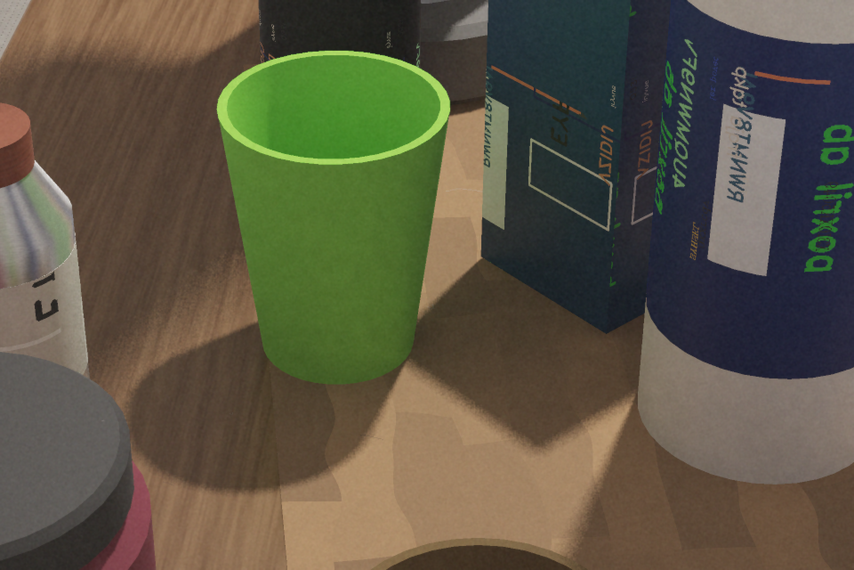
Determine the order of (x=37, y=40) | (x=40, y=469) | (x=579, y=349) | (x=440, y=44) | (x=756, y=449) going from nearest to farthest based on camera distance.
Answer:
1. (x=40, y=469)
2. (x=756, y=449)
3. (x=579, y=349)
4. (x=440, y=44)
5. (x=37, y=40)

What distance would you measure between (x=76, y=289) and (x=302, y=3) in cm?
15.1

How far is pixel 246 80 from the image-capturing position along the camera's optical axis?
64.4 centimetres

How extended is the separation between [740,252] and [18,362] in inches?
8.96

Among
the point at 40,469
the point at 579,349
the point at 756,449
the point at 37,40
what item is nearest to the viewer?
the point at 40,469

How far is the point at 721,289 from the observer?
586 mm

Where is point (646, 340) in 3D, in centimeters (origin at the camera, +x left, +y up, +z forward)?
(-6.8, -1.7, 63.1)

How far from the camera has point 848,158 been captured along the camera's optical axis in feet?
1.822

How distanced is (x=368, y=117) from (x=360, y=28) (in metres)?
0.064

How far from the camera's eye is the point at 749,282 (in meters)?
0.580

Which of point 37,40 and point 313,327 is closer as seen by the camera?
point 313,327

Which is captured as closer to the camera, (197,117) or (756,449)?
(756,449)

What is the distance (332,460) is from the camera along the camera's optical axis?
24.66 inches

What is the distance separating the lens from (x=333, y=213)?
61.2cm

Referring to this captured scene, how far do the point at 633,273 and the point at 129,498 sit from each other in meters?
0.297

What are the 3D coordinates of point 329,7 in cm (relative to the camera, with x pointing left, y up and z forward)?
(3.4, 9.7, 71.2)

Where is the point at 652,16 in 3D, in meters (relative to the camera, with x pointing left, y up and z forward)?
(-0.069, 0.082, 0.623)

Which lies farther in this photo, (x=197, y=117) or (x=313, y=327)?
(x=197, y=117)

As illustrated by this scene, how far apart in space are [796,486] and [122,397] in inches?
8.46

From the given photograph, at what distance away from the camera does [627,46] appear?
2.040 ft

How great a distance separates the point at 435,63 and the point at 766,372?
25.0 centimetres

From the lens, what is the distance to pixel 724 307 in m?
0.589

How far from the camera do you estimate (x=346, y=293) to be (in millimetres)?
633
